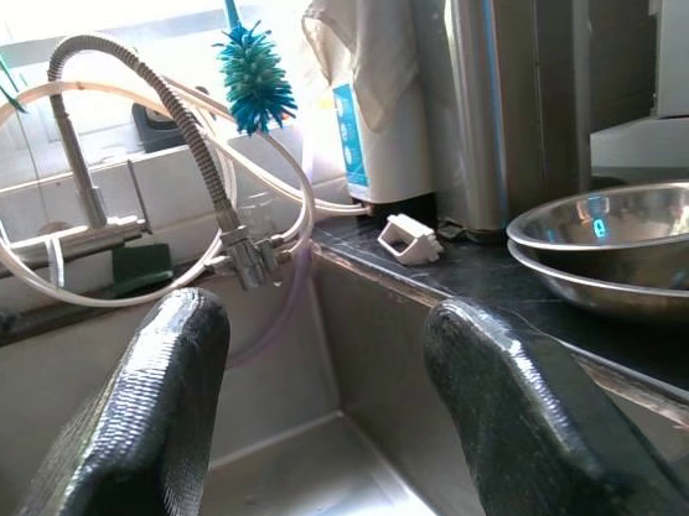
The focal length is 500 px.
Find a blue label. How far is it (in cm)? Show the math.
Pixel: (343, 100)
Endpoints: (342, 86), (358, 185)
Size in the image = sqrt((358 - 342)^2 + (185 - 86)^2) = 100 px
Actual size: about 10.2 cm
Distance = focal length * actual size / size in the image = 500 * 10.2 / 100 = 51.0 cm
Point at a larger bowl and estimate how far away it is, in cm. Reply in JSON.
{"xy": [641, 246], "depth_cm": 23.4}
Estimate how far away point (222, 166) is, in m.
0.526
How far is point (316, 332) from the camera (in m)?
0.585
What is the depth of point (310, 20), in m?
0.458
